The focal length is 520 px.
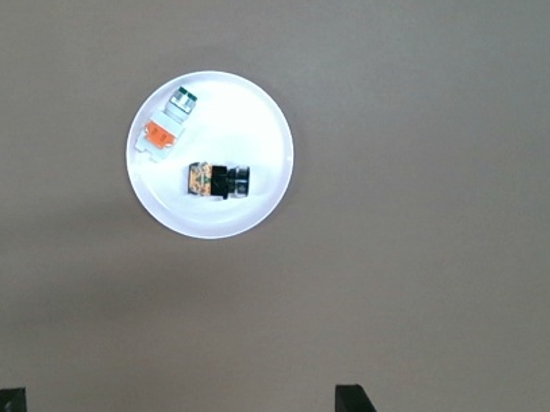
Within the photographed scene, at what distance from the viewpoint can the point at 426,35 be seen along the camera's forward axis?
1.950ft

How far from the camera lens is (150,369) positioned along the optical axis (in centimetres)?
61.9

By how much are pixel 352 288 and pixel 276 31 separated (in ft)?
1.002

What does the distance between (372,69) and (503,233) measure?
0.243m

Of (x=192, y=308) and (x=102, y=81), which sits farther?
(x=192, y=308)

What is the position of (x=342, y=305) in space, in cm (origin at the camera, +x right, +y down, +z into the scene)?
(7.8, 11.8, 62.9)

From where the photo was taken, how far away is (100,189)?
584 millimetres

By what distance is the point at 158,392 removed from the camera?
0.624m

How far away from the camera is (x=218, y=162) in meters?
0.588

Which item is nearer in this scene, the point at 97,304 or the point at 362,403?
the point at 362,403

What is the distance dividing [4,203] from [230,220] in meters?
0.263

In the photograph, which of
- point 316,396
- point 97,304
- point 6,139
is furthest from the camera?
point 316,396

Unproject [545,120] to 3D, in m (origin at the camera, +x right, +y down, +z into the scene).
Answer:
(0.300, -0.096, 0.620)

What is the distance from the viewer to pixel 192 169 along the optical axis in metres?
0.568

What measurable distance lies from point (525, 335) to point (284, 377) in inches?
11.42

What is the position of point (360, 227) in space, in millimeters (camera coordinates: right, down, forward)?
(96, 25, 618)

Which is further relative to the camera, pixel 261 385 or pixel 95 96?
pixel 261 385

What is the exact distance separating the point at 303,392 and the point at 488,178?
0.331m

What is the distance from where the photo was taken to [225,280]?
61.2 centimetres

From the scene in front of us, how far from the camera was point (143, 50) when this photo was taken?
567 millimetres

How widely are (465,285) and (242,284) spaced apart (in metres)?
0.261

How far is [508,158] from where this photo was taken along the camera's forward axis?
62.2 centimetres

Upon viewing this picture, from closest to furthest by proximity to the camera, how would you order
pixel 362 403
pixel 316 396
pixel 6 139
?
pixel 362 403, pixel 6 139, pixel 316 396
